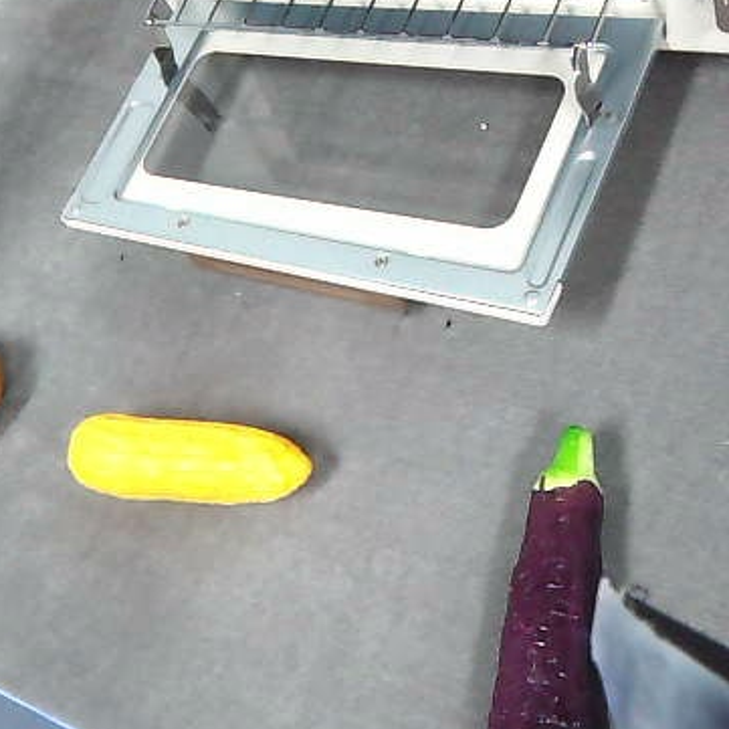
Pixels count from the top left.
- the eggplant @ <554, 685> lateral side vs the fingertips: Right.
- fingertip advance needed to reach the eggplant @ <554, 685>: 17.6 centimeters.
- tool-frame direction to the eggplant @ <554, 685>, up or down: Down.
